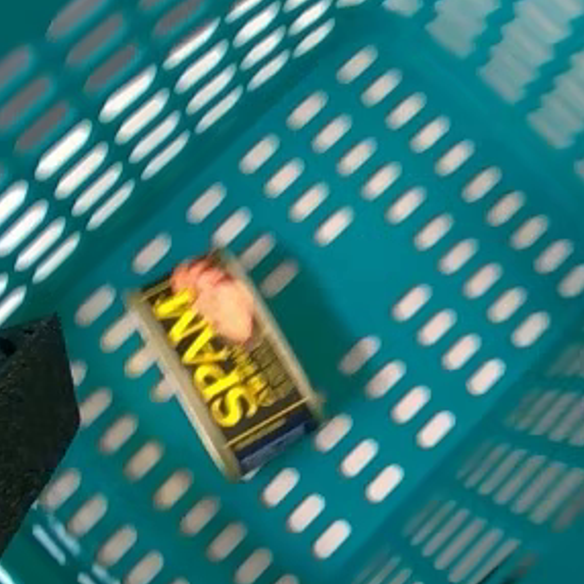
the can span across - 0.05 metres
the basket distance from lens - 0.42 metres
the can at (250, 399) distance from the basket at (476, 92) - 0.20 metres
